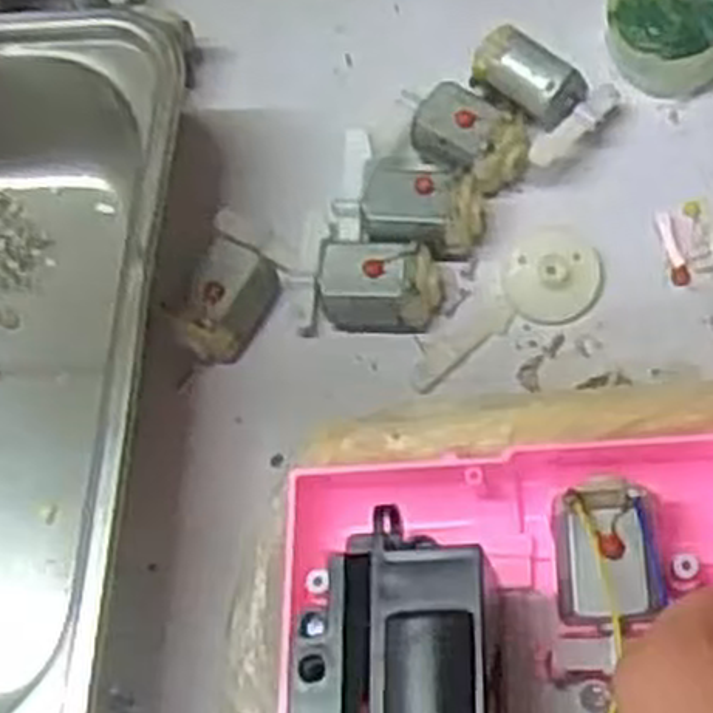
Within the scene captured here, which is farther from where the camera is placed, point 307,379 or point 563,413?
point 307,379

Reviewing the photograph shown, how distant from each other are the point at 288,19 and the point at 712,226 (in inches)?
5.11

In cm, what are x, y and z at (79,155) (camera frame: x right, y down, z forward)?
(-6.8, -5.0, 30.8)

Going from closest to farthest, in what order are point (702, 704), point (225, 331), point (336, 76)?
point (702, 704) < point (225, 331) < point (336, 76)

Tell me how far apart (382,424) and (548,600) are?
0.159ft

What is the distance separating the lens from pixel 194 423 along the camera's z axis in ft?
0.967

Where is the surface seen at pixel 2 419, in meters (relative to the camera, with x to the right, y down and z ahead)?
(-0.083, 0.015, 0.297)

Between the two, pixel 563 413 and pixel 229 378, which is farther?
pixel 229 378

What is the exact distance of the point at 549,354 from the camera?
0.936 ft

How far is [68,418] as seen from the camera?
0.959 ft

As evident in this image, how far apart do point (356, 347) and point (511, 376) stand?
38mm

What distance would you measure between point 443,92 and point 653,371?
8.8 centimetres

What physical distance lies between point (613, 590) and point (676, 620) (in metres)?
0.038

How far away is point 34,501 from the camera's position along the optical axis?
28.6 cm

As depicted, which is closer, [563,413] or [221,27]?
[563,413]

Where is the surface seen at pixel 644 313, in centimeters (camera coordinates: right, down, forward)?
(6.9, -1.0, 28.5)

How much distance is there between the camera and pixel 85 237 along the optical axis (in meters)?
0.312

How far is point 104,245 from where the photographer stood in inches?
12.17

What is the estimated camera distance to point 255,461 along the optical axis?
288 mm

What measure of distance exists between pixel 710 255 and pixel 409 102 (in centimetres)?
8.6

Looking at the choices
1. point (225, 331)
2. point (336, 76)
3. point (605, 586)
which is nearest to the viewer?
point (605, 586)

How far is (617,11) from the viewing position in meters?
0.302

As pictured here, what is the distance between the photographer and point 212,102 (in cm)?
32.8
